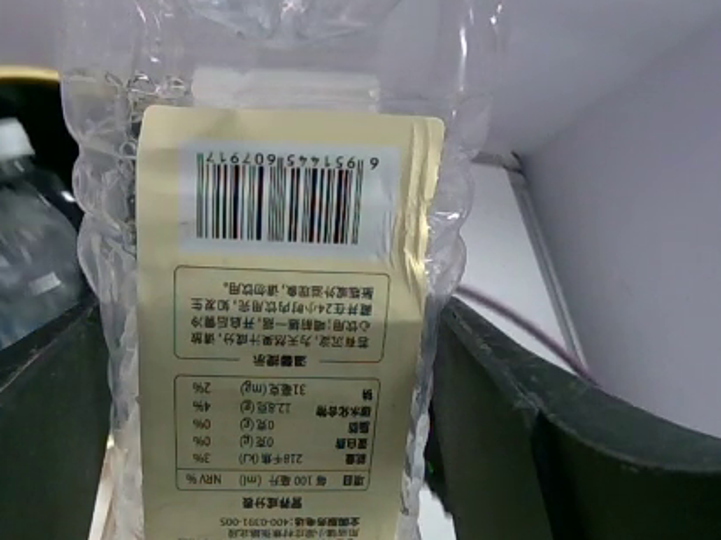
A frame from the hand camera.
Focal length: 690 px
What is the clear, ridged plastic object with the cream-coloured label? It is a clear plastic drink bottle, held upside down.
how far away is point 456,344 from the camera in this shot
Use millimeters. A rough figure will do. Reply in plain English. Roughly 123 millimeters.
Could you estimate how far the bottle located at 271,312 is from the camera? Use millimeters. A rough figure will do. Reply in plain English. It's roughly 120 millimeters from the lens.
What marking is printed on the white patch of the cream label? A barcode of dark vertical bars with a row of digits is printed there.
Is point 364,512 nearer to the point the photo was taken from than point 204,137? no
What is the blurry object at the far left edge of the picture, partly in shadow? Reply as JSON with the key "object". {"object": "clear plastic bottle with a white cap"}
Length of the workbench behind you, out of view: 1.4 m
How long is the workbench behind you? 1.4 m
